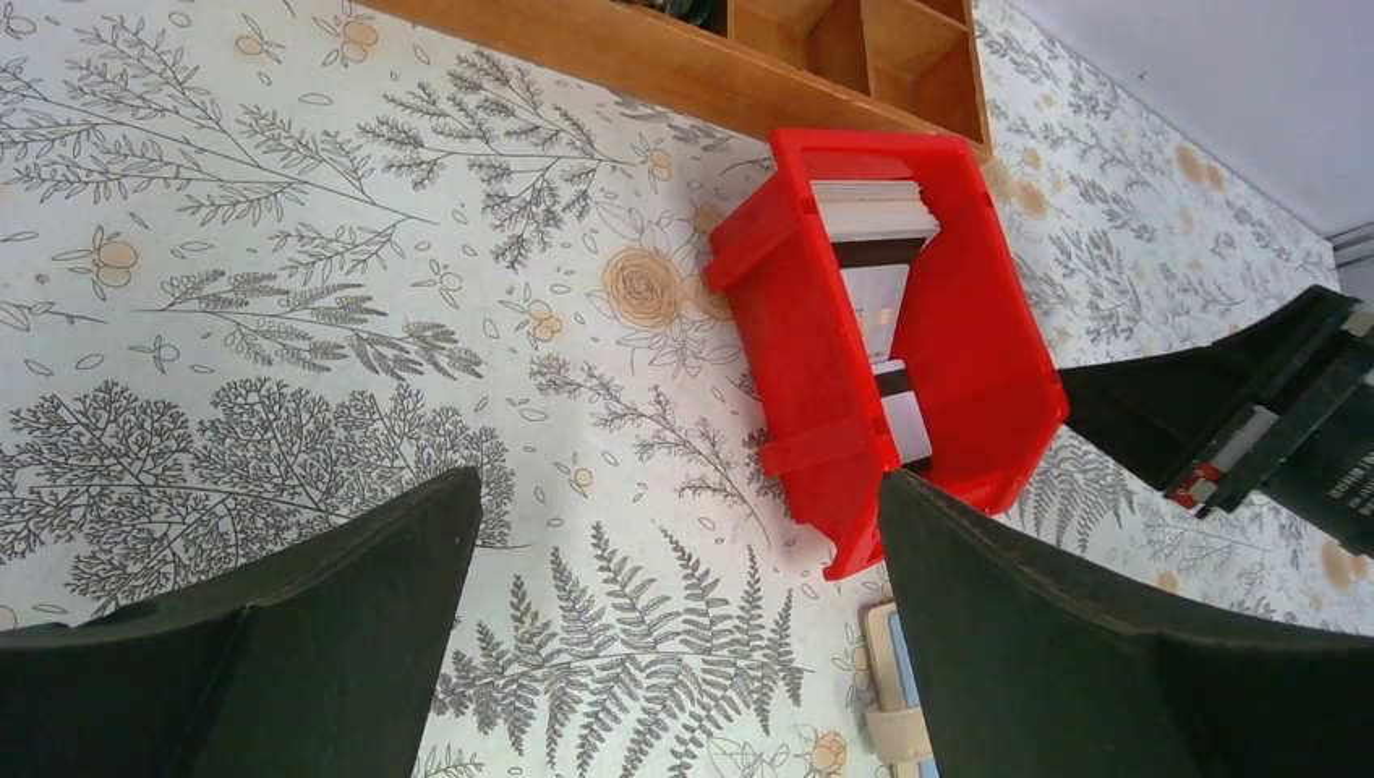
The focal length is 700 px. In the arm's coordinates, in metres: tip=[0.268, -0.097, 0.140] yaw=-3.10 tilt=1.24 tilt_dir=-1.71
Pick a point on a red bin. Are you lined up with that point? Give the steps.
Red bin: at (971, 344)
Spot straight below the gripper: (523, 546)
Gap right in the image ≈ 0.200 m
Gap up in the image ≈ 0.102 m
Image right, in the arm's axes = (cos(yaw), sin(yaw)) = (cos(-3.10), sin(-3.10)) = (-0.999, -0.042)
Image up, in the arm's axes = (-sin(yaw), cos(yaw)) = (0.042, -0.999)
Move = gap right × image right + gap up × image up = 0.200 × (-0.999, -0.042) + 0.102 × (0.042, -0.999) = (-0.196, -0.110) m
New position = tip + move = (0.268, -0.097) + (-0.196, -0.110) = (0.072, -0.207) m
Length of the move = √((-0.196)² + (-0.110)²) = 0.225 m
Lined up (within 0.02 m)? 0.225 ≥ 0.02, so no
